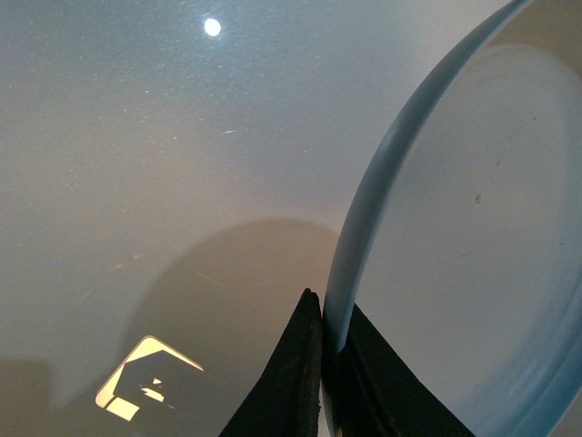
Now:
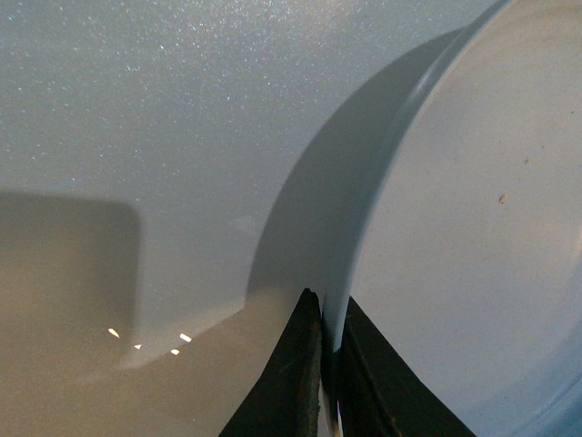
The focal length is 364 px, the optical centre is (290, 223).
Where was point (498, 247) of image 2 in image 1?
[244, 248]
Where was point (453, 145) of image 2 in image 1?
[200, 202]
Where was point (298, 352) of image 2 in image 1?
on the gripper
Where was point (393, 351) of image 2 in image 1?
on the gripper
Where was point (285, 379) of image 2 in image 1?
on the gripper
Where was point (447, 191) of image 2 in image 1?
[202, 223]
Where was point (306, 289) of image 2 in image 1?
on the gripper
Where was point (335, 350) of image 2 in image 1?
on the gripper
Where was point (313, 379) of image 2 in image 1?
on the gripper
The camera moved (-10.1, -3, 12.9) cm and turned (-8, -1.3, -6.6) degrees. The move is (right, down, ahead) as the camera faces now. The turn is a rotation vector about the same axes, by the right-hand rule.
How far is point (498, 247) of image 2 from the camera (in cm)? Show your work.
Same point in image 1: (244, 248)
Lens distortion: small
With the camera's turn undone = (244, 248) rotated by (8, 1.3, 6.6) degrees = (253, 192)
Disparity in x = 253 − 498 = -245 px
Pixels from centre = 253 − 290 = -37 px
Depth = (focal length × move right − pixels from centre × move ahead) ÷ disparity = (364 × (-10.1) − (-37) × 12.9) ÷ (-245) = (-3676.4 − (-477.3)) ÷ (-245) = -3199.1 ÷ (-245) = 13.1 cm
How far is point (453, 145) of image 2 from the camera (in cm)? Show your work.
Same point in image 1: (200, 202)
Lens distortion: small
With the camera's turn undone = (200, 202) rotated by (8, 1.3, 6.6) degrees = (213, 141)
Disparity in x = 213 − 453 = -240 px
Pixels from centre = 213 − 290 = -77 px
Depth = (focal length × move right − pixels from centre × move ahead) ÷ disparity = (364 × (-10.1) − (-77) × 12.9) ÷ (-240) = (-3676.4 − (-993.3)) ÷ (-240) = -2683.1 ÷ (-240) = 11.2 cm
